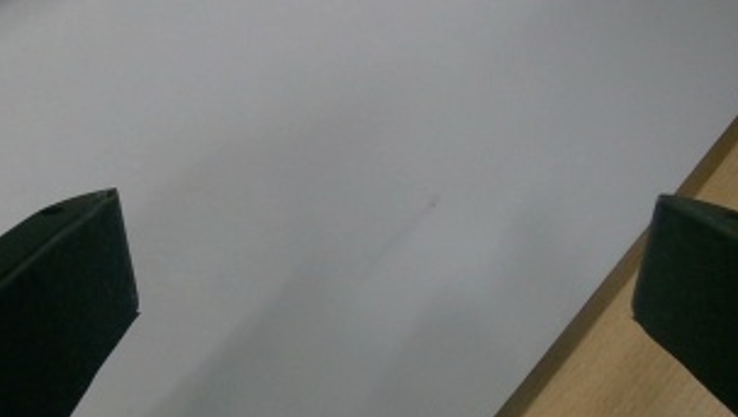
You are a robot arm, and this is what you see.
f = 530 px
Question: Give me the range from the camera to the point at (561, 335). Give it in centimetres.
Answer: approx. 13 centimetres

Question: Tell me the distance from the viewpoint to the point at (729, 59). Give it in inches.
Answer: approx. 7 inches

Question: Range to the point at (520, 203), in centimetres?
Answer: approx. 14 centimetres

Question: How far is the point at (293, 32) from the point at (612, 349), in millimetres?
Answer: approx. 134 millimetres

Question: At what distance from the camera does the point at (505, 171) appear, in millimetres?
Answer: approx. 147 millimetres

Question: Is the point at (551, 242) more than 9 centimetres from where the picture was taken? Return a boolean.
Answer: true

